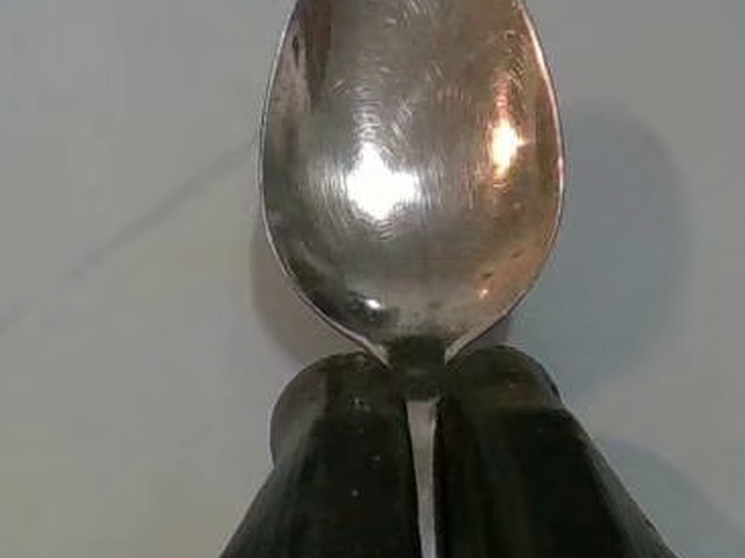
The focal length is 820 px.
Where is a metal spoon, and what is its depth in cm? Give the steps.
Location: (411, 118)
Opposite edges: (281, 262), (537, 274)
Apparent size = sqrt((537 - 281)**2 + (274 - 262)**2) = 256 px
Physical size ~ 3.4 cm
Distance = focal length * physical size / apparent size = 820 * 3.4 / 256 = 10.9 cm
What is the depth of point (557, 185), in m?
0.108
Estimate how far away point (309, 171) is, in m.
0.108
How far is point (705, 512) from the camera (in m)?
0.110
